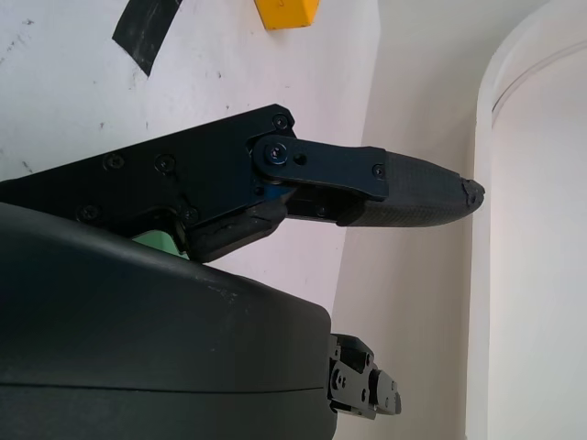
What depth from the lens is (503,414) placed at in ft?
1.750

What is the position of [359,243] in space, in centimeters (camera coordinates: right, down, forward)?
(10.5, 4.0, 64.7)

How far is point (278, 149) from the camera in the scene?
0.273 ft

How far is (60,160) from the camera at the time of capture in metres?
0.159

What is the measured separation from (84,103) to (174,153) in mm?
125

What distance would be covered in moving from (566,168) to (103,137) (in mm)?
696

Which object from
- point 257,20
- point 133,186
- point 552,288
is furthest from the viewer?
point 552,288

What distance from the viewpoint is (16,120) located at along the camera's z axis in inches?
5.58

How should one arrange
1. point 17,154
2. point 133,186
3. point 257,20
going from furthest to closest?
point 257,20 > point 17,154 > point 133,186

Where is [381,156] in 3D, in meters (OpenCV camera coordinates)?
(0.020, -0.016, 0.092)

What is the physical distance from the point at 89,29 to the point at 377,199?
166 millimetres

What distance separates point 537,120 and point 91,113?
28.01 inches

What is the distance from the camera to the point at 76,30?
0.163 m

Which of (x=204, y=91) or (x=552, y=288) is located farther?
(x=552, y=288)

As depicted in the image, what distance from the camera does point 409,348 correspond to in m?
0.585

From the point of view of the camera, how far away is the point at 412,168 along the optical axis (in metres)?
0.096

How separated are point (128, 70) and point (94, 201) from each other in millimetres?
151

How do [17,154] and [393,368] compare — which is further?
[393,368]

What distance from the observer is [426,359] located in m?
0.574

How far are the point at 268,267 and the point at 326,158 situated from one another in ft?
0.945

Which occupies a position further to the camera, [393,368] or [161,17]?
[393,368]

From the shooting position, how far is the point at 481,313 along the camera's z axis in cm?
48.8

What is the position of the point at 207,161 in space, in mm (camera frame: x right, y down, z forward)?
(-20, -13, 79)
